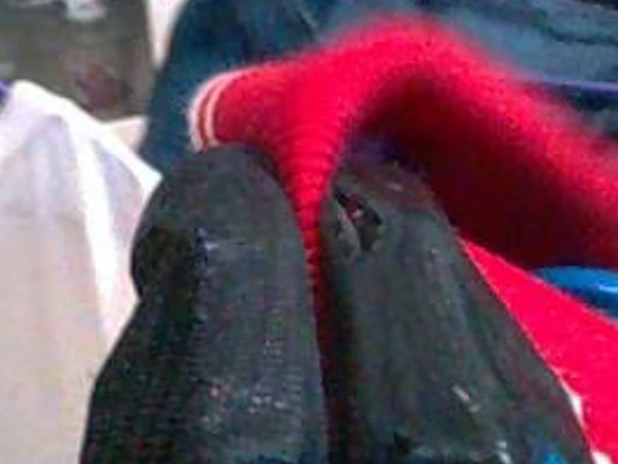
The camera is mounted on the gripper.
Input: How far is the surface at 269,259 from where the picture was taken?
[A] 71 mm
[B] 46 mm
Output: A
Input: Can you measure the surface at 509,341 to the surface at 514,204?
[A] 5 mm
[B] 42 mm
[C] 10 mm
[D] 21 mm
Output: B
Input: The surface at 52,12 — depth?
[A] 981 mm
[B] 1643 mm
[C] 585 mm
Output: A
